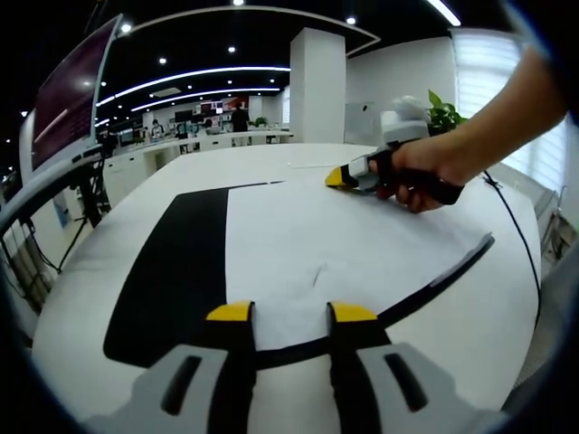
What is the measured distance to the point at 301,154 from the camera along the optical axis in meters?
0.69

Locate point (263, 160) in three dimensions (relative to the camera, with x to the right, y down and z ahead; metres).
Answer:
(-0.088, -0.178, 0.579)

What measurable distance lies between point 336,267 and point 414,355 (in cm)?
10.8

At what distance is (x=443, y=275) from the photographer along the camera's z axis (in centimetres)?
12.7

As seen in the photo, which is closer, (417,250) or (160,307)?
(160,307)

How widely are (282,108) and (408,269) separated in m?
7.01

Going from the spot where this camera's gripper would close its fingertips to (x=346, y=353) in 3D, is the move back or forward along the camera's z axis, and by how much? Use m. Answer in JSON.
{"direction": "back", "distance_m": 0.056}

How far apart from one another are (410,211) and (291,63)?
11.297 feet

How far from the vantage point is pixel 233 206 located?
0.27 meters

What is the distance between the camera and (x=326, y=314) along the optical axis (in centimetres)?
11.1

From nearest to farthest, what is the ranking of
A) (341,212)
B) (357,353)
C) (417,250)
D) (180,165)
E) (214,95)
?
(357,353), (417,250), (341,212), (180,165), (214,95)

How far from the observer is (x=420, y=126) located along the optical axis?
179 millimetres

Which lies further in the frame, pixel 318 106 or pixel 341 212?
pixel 318 106

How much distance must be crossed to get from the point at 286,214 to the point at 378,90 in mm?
3533

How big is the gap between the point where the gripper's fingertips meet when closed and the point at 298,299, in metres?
0.009

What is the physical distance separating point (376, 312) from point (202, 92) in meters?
7.03

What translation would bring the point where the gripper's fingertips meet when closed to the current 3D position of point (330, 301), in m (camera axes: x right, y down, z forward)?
(0.023, 0.000, 0.005)

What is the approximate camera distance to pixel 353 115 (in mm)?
3096

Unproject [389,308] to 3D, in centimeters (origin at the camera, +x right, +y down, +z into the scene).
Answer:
(7.2, 6.7, 11.4)

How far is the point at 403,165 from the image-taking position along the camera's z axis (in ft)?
0.64

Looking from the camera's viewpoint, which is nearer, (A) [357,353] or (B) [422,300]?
(A) [357,353]

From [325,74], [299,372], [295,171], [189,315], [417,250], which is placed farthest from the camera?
[325,74]

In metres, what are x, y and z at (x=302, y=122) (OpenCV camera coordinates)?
(0.162, -1.398, 2.573)

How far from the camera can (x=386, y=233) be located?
0.19 metres

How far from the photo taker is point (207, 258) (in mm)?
166

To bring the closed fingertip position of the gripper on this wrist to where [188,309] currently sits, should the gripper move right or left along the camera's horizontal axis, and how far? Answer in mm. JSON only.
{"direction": "left", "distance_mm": 79}

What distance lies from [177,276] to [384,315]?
6.72 inches
